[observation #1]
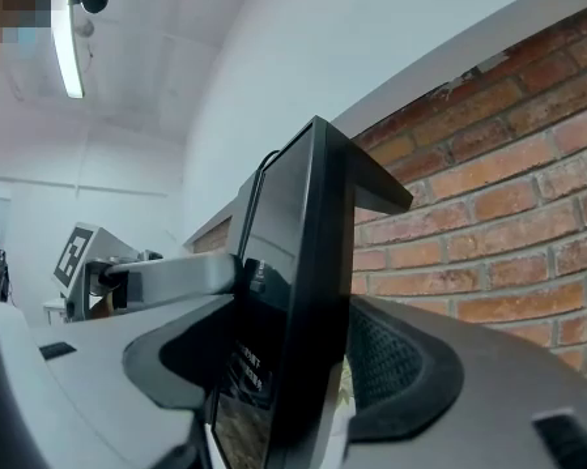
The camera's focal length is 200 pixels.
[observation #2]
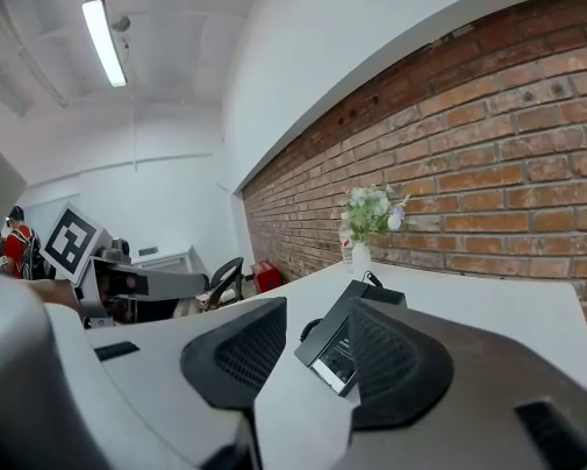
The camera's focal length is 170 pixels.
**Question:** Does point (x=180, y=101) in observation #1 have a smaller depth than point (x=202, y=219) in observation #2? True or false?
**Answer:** true

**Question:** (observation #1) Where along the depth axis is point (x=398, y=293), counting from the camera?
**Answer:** 40.5 centimetres

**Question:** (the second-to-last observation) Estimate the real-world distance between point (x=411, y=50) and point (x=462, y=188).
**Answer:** 25.6 centimetres

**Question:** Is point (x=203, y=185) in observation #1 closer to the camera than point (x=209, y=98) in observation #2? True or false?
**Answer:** true

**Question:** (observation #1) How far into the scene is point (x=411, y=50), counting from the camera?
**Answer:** 20.2 centimetres

